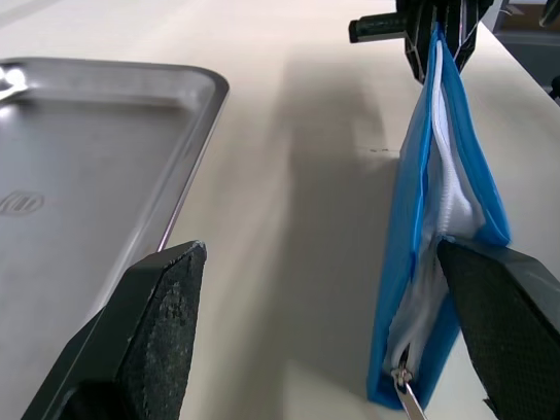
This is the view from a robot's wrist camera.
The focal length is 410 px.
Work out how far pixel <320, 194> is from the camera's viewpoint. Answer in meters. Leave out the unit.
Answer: 0.233
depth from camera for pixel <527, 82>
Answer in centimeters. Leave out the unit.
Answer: 36.1
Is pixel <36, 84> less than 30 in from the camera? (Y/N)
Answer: Y
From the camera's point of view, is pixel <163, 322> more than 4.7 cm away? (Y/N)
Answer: Y
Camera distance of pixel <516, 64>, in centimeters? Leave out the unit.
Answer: 39.2
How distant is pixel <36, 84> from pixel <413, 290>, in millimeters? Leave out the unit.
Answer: 354
